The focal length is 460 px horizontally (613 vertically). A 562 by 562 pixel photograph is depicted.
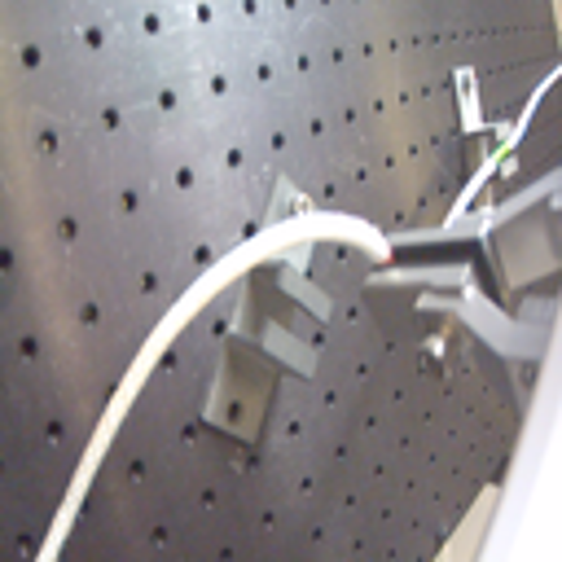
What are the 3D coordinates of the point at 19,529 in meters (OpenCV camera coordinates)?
(-0.095, 0.066, 0.138)

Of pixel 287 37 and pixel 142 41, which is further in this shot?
pixel 287 37

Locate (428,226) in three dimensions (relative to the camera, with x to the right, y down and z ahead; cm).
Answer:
(8.8, -2.7, 27.5)

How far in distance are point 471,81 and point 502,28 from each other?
3.59 inches

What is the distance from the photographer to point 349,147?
0.758ft

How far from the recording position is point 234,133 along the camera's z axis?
7.49 inches

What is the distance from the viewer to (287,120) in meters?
0.207

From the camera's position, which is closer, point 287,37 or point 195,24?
point 195,24

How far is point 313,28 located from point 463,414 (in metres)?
0.221

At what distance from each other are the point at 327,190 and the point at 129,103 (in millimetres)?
111

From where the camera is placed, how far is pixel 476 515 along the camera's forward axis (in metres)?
1.212

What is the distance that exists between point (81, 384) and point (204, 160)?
81mm

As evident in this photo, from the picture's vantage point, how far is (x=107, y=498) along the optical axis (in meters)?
0.160

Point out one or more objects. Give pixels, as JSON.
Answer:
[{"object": "cable", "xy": [173, 318]}]

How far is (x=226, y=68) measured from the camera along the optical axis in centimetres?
18.7

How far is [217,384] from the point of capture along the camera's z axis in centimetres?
18.4

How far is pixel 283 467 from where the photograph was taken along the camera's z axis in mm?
211
